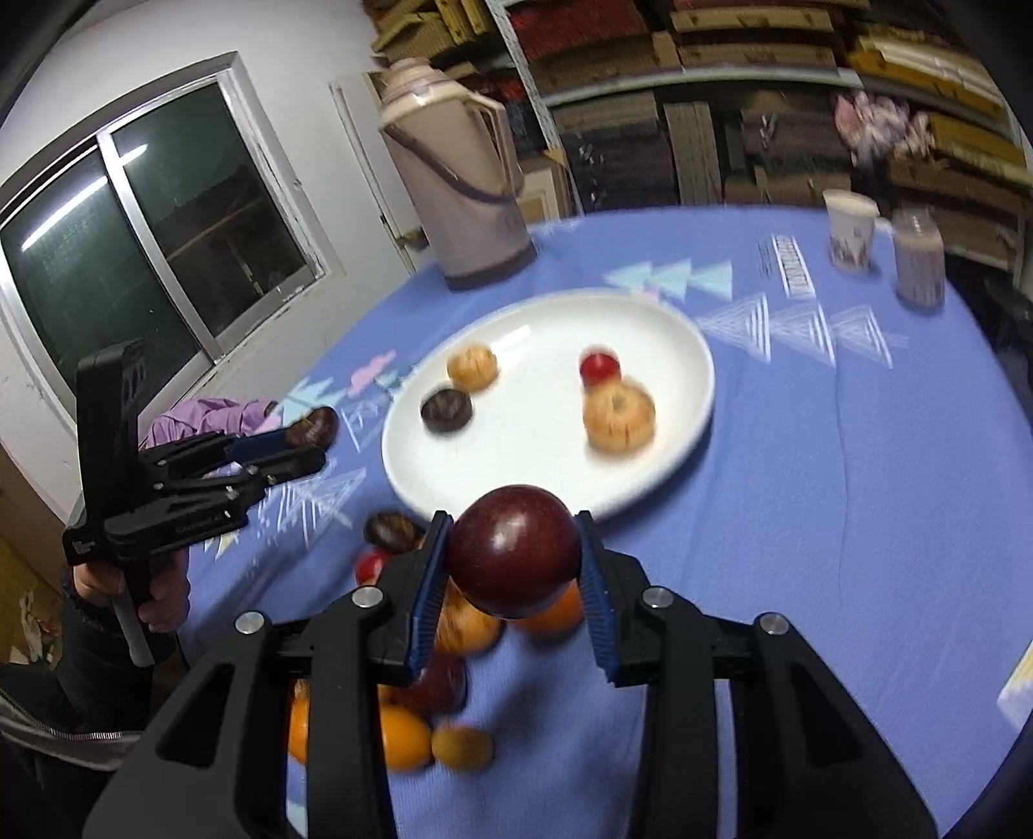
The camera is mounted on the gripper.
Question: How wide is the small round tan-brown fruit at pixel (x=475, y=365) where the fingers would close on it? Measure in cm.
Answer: 4.2 cm.

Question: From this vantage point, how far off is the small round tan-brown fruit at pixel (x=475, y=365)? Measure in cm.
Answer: 33.9 cm.

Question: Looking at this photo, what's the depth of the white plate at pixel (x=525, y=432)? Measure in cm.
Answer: 29.8 cm.

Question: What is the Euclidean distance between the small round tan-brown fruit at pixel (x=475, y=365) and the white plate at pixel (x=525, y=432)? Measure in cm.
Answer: 8.1 cm.

